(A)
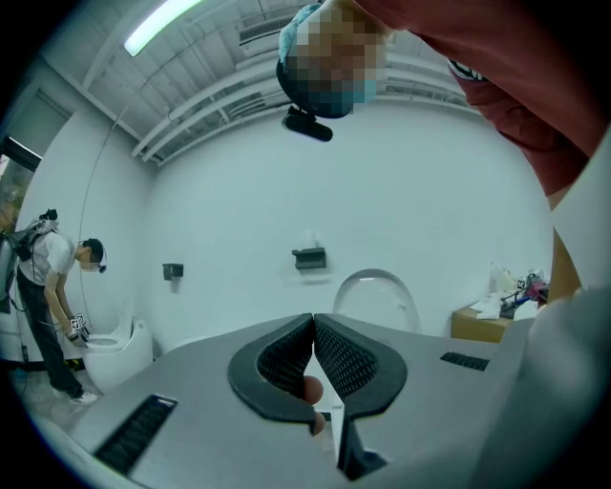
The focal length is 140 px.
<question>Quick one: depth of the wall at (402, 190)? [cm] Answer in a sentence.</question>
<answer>Relative to the camera, the wall at (402, 190) sits at a depth of 80.1 cm.</answer>
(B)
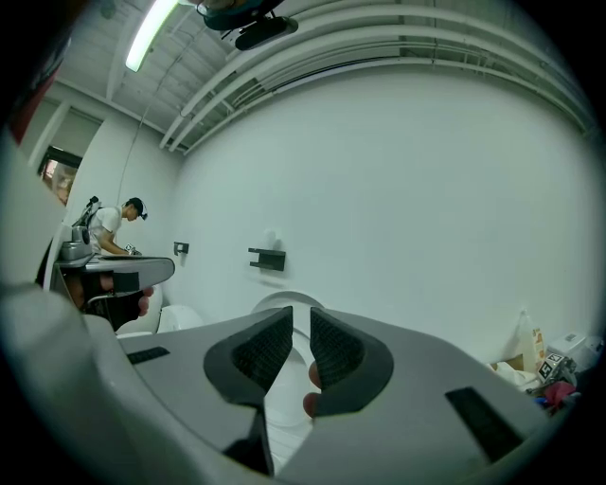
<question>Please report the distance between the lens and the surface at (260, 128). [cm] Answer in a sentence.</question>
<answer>The depth of the surface at (260, 128) is 99.4 cm.</answer>
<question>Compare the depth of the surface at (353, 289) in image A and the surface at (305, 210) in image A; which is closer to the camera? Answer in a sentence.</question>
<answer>The surface at (353, 289) in image A and the surface at (305, 210) in image A differ in depth, and the closer of them is the surface at (353, 289) in image A.</answer>
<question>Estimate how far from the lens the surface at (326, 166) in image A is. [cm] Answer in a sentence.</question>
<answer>Judging by eye, the surface at (326, 166) in image A is 91.9 cm from the camera.</answer>
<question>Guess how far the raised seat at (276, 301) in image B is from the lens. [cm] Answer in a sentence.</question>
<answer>The raised seat at (276, 301) in image B appears at a camera distance of 45.7 cm.</answer>
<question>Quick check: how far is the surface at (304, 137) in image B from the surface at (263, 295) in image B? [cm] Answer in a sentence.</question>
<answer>The surface at (304, 137) in image B and the surface at (263, 295) in image B are 94.4 cm apart.</answer>
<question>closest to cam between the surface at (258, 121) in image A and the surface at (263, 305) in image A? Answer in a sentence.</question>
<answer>Between the surface at (258, 121) in image A and the surface at (263, 305) in image A, the lens is nearest to the surface at (263, 305) in image A.</answer>
